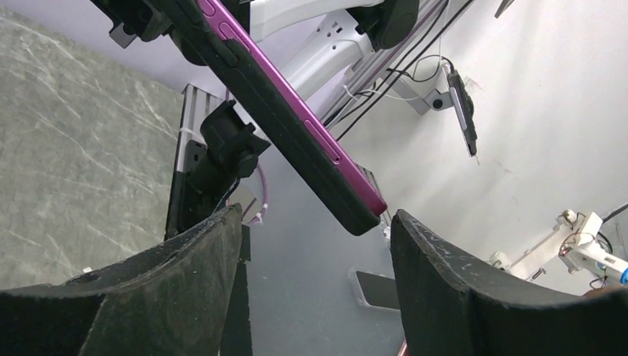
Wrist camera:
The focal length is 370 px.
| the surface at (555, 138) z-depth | 142 centimetres |
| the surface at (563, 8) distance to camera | 100 centimetres |
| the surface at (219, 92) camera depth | 80 centimetres |
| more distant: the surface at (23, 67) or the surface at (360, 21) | the surface at (23, 67) |
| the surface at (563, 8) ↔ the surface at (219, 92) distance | 99 centimetres |
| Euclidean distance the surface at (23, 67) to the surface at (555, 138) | 165 centimetres |
